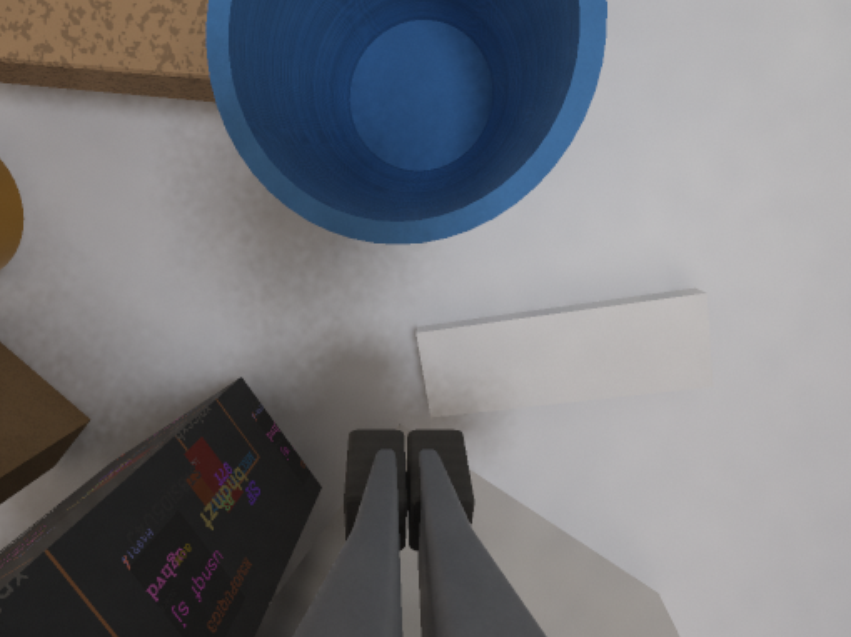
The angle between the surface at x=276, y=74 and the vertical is 7 degrees.
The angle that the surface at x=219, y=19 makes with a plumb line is 89 degrees.
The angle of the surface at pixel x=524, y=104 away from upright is 13 degrees.
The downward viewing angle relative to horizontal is 75 degrees.
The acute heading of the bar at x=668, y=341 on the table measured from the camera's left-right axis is 9 degrees.
